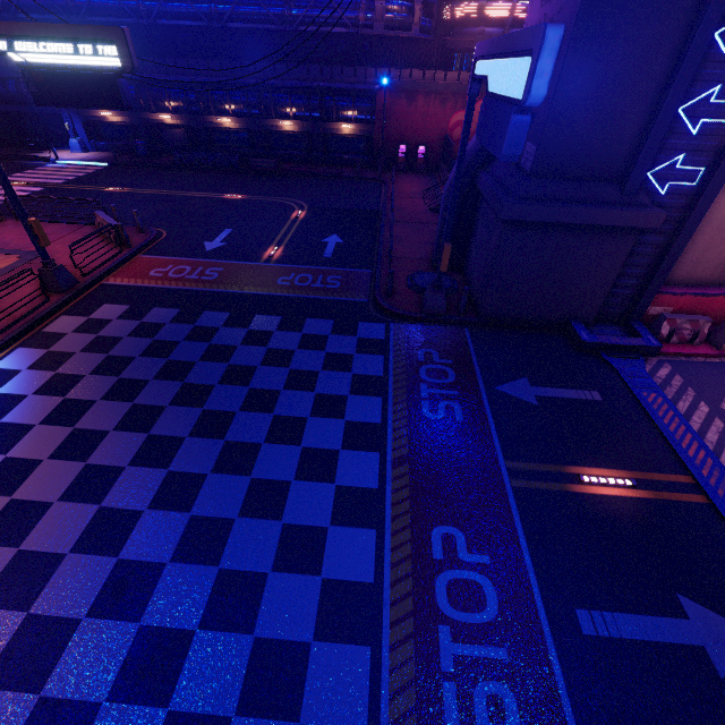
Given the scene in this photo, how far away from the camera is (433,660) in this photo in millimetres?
5492

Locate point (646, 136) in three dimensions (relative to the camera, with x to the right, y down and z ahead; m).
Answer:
(7.30, -5.82, 9.33)

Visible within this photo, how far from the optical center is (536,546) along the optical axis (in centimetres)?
688

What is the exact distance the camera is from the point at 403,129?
29.2 m

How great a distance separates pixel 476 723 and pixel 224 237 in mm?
19348

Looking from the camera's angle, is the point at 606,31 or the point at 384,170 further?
the point at 384,170

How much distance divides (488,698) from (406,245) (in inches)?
648

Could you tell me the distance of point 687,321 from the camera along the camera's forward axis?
38.4 ft

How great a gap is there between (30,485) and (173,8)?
32.4 metres

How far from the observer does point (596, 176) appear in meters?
10.1

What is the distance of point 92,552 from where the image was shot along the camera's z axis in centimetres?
651

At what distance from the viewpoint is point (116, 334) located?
11578 mm

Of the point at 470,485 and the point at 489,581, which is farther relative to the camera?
the point at 470,485

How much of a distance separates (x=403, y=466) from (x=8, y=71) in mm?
43722

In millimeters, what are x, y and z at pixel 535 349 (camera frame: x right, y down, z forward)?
(5618, -424, 11789)

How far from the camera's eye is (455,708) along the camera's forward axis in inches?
201

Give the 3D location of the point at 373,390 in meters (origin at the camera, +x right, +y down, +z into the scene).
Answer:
(0.30, 0.77, 10.03)

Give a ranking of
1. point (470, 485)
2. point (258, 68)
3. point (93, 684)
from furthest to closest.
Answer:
1. point (258, 68)
2. point (470, 485)
3. point (93, 684)

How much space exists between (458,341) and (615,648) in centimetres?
819

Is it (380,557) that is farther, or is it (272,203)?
(272,203)

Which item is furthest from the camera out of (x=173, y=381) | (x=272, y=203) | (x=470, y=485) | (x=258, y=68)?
(x=258, y=68)

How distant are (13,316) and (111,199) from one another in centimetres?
1402

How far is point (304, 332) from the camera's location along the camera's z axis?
12062 mm
